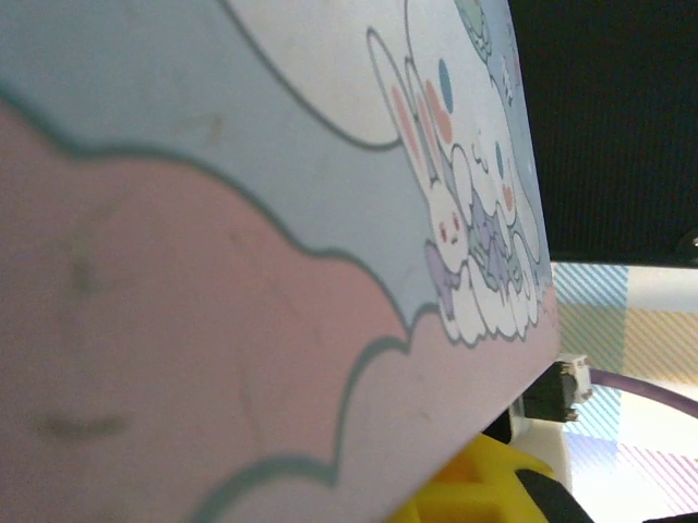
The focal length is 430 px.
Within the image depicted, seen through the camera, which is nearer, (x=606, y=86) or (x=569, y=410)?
(x=569, y=410)

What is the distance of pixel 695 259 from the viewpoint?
0.348m

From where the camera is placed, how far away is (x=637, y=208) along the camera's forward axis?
36.4 centimetres

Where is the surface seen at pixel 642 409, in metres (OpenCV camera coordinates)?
(0.383, 0.187, 0.540)

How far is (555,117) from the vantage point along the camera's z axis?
389 mm

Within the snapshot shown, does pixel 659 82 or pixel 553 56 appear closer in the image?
pixel 659 82

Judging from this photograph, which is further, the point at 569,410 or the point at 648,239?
the point at 648,239

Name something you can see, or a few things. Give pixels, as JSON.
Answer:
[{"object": "tin", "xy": [218, 272]}]

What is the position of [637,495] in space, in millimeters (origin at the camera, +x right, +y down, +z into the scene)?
(376, 297, 541)

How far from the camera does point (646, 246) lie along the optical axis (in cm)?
36.3

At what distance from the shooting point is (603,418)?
56.1 centimetres

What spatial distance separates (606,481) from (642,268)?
0.283 m

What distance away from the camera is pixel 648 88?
352 millimetres

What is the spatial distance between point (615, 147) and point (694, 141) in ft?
0.174

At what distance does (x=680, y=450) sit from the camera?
52.1 centimetres

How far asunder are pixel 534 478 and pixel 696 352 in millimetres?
616

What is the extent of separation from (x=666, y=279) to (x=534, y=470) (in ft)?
1.988

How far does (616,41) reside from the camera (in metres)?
0.360
